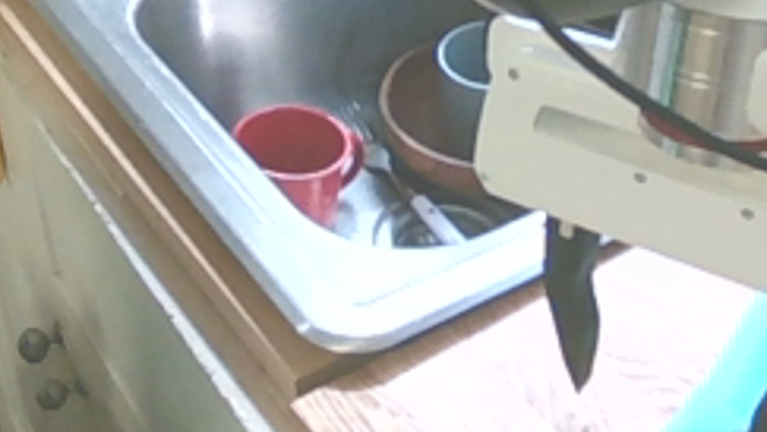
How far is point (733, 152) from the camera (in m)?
0.463
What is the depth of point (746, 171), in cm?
47.7
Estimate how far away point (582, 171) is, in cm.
51.9
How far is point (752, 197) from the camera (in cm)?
47.7
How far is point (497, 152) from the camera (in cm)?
54.1
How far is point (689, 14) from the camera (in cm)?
43.1
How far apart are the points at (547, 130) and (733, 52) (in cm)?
10.8
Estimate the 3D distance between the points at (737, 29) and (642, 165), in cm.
9.1
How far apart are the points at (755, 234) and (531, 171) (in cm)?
9.8
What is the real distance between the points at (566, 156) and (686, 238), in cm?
5.9
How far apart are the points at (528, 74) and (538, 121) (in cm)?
2.2
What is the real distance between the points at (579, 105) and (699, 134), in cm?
5.9
